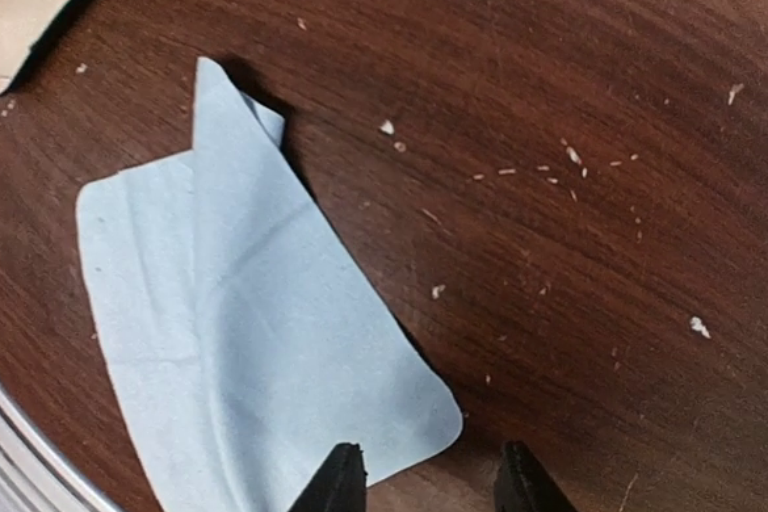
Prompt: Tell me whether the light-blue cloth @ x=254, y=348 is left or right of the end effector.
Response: left

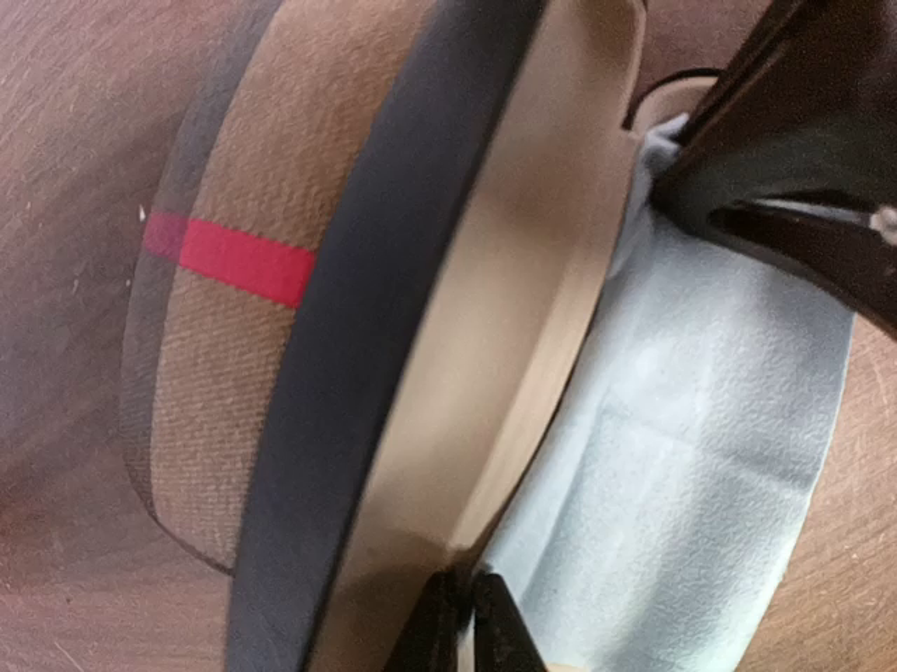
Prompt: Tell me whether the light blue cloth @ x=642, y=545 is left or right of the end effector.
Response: right

